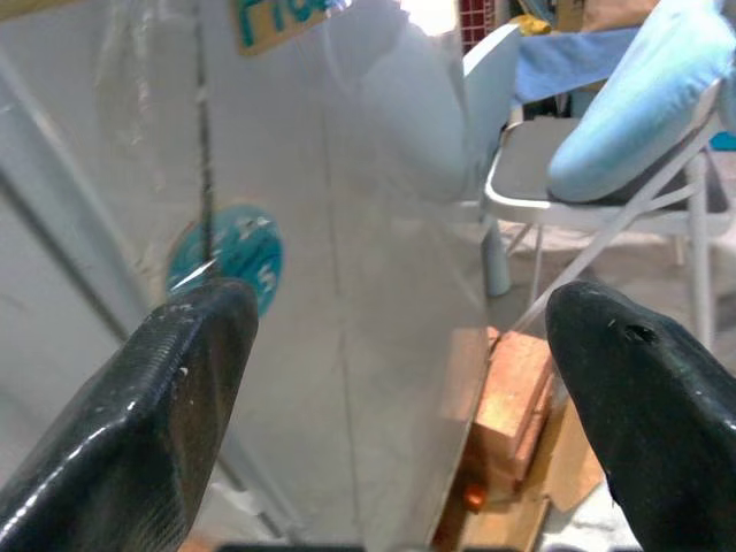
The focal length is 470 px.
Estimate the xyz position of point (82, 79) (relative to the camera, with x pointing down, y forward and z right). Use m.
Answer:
(-0.066, 0.158, -0.098)

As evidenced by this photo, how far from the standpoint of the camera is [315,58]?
10.49 inches

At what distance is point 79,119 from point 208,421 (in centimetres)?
13.5

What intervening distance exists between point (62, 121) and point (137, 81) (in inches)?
1.25

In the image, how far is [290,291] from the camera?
0.275m

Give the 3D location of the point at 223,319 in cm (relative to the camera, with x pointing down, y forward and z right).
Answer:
(0.8, 8.1, -2.6)

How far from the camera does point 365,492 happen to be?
416 millimetres

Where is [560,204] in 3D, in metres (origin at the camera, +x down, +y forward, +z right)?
(-0.116, 0.779, 0.313)

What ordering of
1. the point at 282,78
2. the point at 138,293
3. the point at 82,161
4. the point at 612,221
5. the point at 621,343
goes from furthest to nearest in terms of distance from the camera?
the point at 612,221, the point at 282,78, the point at 138,293, the point at 82,161, the point at 621,343

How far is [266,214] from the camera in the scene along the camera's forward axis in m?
0.246

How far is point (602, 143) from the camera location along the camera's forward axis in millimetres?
679

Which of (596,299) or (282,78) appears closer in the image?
(596,299)

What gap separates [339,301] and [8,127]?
0.692 ft

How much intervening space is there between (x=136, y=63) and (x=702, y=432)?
0.197 m

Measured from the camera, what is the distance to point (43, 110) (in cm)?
15.2

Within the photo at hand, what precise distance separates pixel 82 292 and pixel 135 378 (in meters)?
0.174

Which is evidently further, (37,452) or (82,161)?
(82,161)

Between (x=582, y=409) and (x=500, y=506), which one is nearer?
(x=582, y=409)

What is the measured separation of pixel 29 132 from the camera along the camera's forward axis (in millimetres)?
156

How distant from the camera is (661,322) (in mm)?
74

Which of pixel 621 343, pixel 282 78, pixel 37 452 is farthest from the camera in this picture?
pixel 282 78

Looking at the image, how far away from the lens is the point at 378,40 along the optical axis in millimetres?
330

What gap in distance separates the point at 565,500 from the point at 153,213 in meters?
0.822
